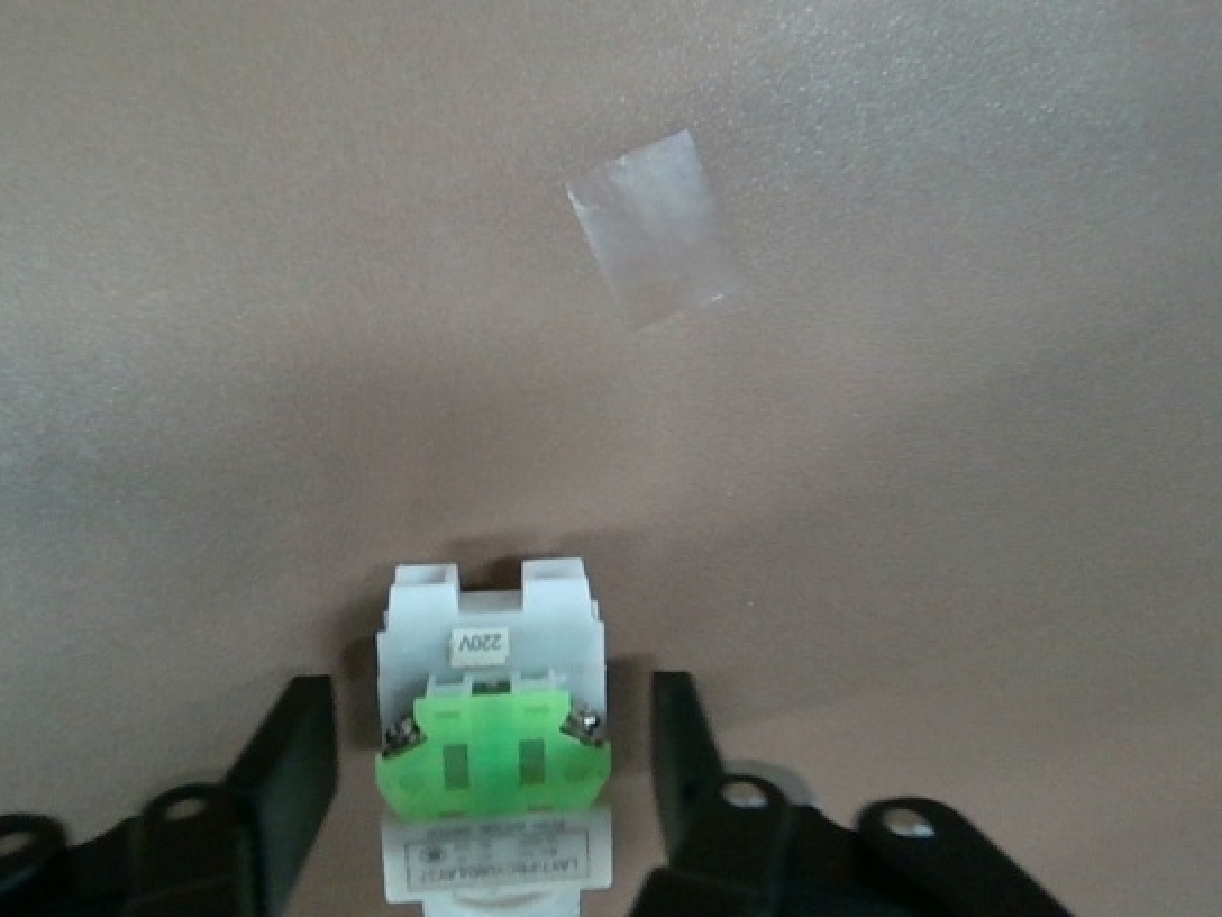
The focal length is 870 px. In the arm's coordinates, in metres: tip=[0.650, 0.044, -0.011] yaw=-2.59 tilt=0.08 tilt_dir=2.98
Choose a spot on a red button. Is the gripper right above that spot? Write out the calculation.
Red button: pixel (493, 749)
Where the gripper would land: (495, 716)
Offset right in the image ≈ 0.000 m
Offset up in the image ≈ 0.009 m (as if seen from straight overhead; perspective puts the point's pixel below the landing spot)
Image right, in the arm's axes = (cos(yaw), sin(yaw)) = (cos(-2.59), sin(-2.59)) = (-0.852, -0.524)
Image up, in the arm's axes = (-sin(yaw), cos(yaw)) = (0.524, -0.852)
Move = offset right × image right + offset up × image up = 0.000 × (-0.852, -0.524) + 0.009 × (0.524, -0.852) = (0.005, -0.008) m
Goal = tip + move = (0.650, 0.044) + (0.005, -0.008) = (0.655, 0.036) m
Length of the move = √(0.005² + (-0.008)²) = 0.009 m
Lined up (within 0.02 m)? 0.009 < 0.02, so yes
